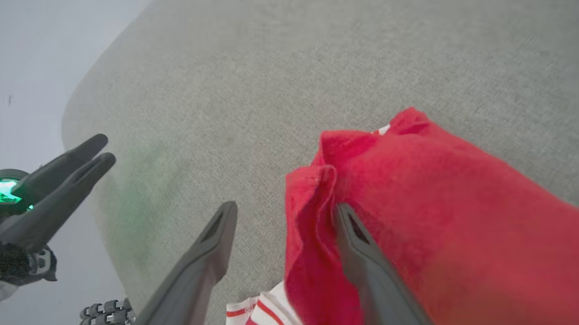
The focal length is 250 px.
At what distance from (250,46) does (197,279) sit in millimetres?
246

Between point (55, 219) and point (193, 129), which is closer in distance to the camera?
point (55, 219)

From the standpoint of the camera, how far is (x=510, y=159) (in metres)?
0.139

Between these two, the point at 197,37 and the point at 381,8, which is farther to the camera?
the point at 197,37

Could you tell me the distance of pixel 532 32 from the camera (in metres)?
0.168

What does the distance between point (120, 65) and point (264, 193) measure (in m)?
0.351

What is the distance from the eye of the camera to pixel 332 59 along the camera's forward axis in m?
0.213

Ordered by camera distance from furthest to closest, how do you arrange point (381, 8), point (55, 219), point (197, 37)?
point (197, 37)
point (381, 8)
point (55, 219)

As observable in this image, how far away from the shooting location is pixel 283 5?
274 mm

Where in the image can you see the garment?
(463, 211)

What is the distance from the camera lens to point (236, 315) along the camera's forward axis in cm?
15.5

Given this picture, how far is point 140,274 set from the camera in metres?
0.213

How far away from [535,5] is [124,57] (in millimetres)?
486

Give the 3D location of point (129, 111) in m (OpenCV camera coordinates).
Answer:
(-0.202, -0.065, 0.305)

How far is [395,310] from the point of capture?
0.205ft

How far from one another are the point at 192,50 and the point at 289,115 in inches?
7.24

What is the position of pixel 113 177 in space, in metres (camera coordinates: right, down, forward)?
(-0.200, 0.018, 0.272)

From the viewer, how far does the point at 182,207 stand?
214mm
